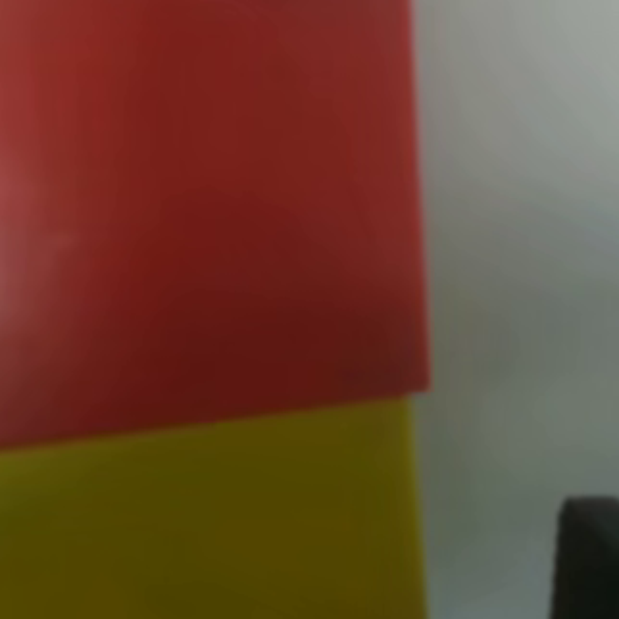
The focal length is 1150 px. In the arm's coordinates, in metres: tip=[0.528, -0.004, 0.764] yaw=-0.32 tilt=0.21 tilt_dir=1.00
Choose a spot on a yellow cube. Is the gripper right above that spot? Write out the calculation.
Yellow cube: pixel (187, 568)
Going straight down, the gripper lands at: (256, 573)
Error right in the image ≈ -0.008 m
Error up in the image ≈ 0.009 m
Image right, in the arm's axes = (cos(yaw), sin(yaw)) = (cos(-0.32), sin(-0.32)) = (0.949, -0.315)
Image up, in the arm's axes = (-sin(yaw), cos(yaw)) = (0.315, 0.949)
Move = error right · image right + error up · image up = -0.008 · (0.949, -0.315) + 0.009 · (0.315, 0.949) = (-0.005, 0.011) m
New position = tip + move = (0.528, -0.004) + (-0.005, 0.011) = (0.523, 0.007) m
Distance to move = √((-0.005)² + 0.011²) = 0.012 m
Lined up (within 0.02 m)? 0.012 < 0.02, so yes
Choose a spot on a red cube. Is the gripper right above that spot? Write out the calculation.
Red cube: pixel (168, 162)
Going straight down, the gripper lands at: (256, 573)
Error right in the image ≈ -0.009 m
Error up in the image ≈ 0.043 m
Image right, in the arm's axes = (cos(yaw), sin(yaw)) = (cos(-0.32), sin(-0.32)) = (0.949, -0.315)
Image up, in the arm's axes = (-sin(yaw), cos(yaw)) = (0.315, 0.949)
Move = error right · image right + error up · image up = -0.009 · (0.949, -0.315) + 0.043 · (0.315, 0.949) = (0.005, 0.044) m
New position = tip + move = (0.528, -0.004) + (0.005, 0.044) = (0.533, 0.040) m
Distance to move = √(0.005² + 0.044²) = 0.044 m
Lined up (within 0.02 m)? 0.044 ≥ 0.02, so no
